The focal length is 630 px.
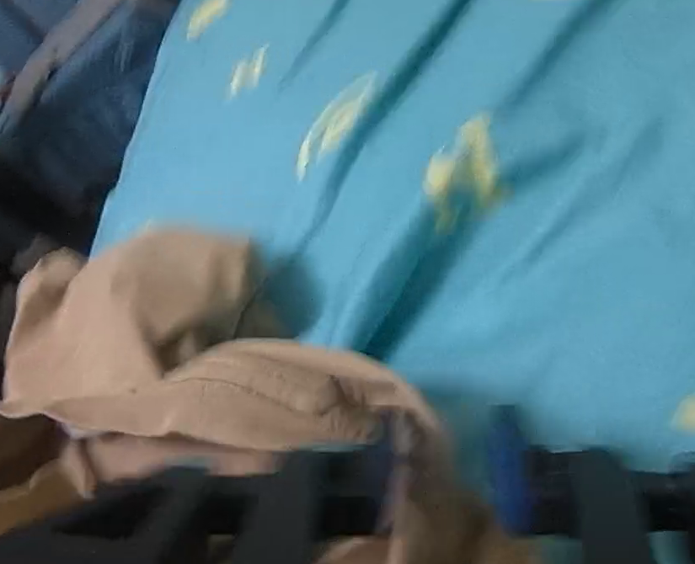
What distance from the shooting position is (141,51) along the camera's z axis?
0.86 m

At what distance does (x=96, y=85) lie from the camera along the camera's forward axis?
0.86 metres

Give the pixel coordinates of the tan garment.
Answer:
(182,374)

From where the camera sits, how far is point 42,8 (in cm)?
113.6

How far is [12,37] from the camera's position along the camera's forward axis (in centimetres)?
116.9

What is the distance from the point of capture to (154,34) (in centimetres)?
88.7

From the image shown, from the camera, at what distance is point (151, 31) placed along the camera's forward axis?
0.88 metres
